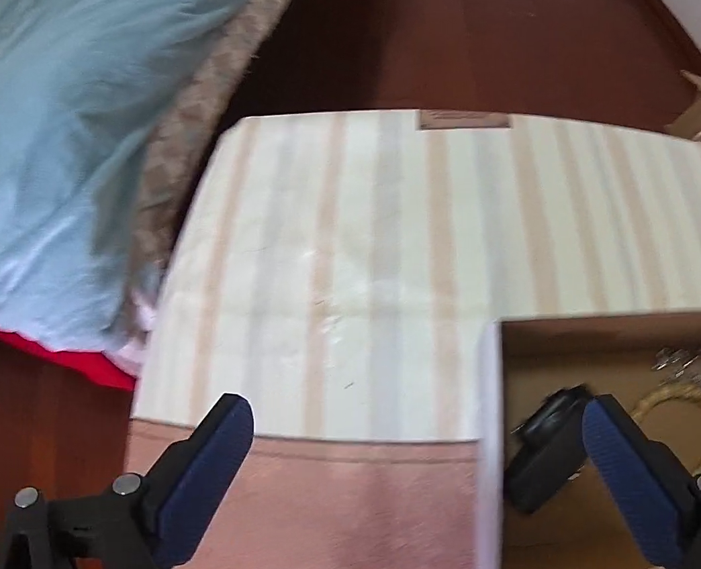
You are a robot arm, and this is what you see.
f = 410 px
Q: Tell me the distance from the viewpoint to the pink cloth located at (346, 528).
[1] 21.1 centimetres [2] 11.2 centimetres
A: 1
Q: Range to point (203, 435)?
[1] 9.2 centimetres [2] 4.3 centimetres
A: 1
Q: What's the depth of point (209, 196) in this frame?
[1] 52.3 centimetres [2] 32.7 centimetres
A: 2
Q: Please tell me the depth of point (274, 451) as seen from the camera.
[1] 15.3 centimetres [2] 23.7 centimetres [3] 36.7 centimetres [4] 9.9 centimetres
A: 2
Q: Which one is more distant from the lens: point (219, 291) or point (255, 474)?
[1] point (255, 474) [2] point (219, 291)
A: 2
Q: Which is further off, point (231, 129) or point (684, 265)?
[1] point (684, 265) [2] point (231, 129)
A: 2
